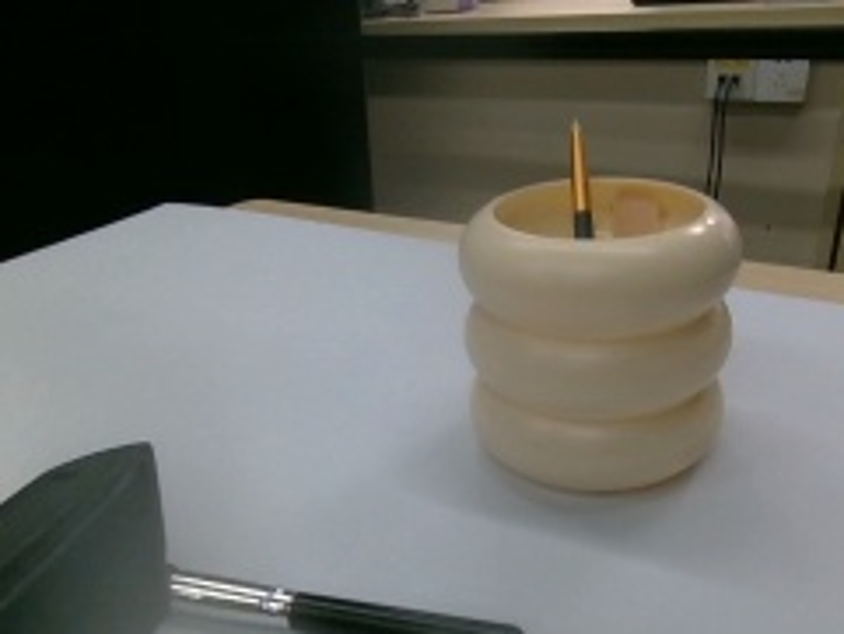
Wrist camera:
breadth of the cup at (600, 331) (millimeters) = 95
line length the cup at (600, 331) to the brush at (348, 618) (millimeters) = 122
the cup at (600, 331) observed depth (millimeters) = 252
